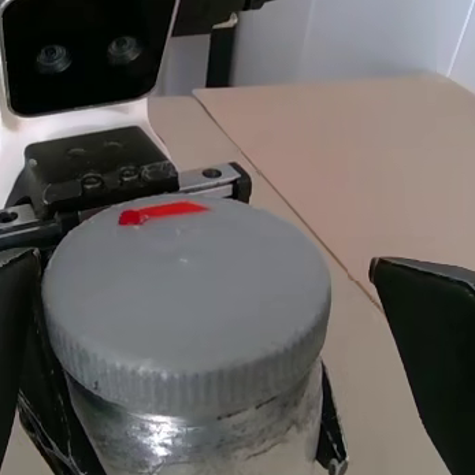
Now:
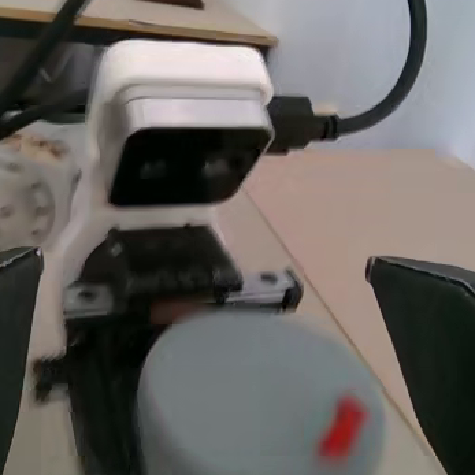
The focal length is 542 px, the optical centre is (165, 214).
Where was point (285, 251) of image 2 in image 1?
[264, 184]
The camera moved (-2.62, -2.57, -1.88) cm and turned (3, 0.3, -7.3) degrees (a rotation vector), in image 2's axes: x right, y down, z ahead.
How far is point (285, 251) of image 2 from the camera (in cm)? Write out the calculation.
Same point in image 1: (264, 184)
Lens distortion: small
Corrected for the turn = (264, 184) rotated by (-3, -0.3, 7.3) degrees = (262, 225)
Disparity in y = 225 - 251 = -26 px
Pixels from centre = 225 - 214 = 11 px
Depth = (focal length · move down - pixels from centre · move ahead) / disparity = (542 · (-2.57) - 11 · (-1.88)) / (-26) = (-1392.94 - (-20.68)) / (-26) = -1372.26 / (-26) = 52.8 cm
